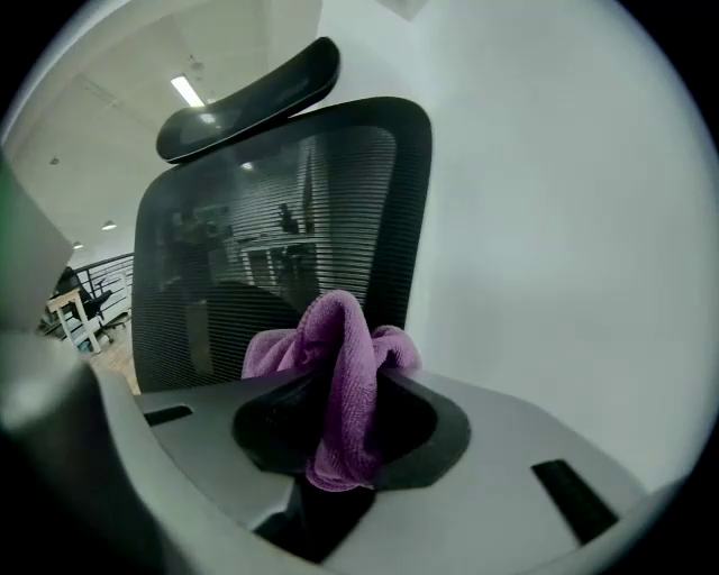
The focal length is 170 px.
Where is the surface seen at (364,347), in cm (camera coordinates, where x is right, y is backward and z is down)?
(0.5, -8.8, 3.5)

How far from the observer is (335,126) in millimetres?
173

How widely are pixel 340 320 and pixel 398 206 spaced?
0.406 feet

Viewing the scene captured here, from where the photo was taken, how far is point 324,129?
6.88 inches

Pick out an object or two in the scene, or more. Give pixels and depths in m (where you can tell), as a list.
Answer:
- headrest [249,96]
- purple cloth [355,388]: 0.079 m

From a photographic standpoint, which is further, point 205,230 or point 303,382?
point 205,230

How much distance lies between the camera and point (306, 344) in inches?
3.83

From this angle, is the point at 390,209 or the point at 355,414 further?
the point at 390,209

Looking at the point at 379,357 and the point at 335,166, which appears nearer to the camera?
the point at 379,357

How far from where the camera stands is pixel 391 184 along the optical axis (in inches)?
6.18

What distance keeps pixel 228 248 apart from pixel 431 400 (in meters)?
0.23

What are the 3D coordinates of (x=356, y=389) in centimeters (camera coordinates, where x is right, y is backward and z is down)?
(0.1, -7.9, 5.5)

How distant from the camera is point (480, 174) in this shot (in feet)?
0.53

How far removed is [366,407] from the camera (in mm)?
78

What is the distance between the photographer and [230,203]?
0.18 m

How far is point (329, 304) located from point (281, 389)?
0.05m

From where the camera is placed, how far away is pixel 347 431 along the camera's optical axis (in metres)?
0.08
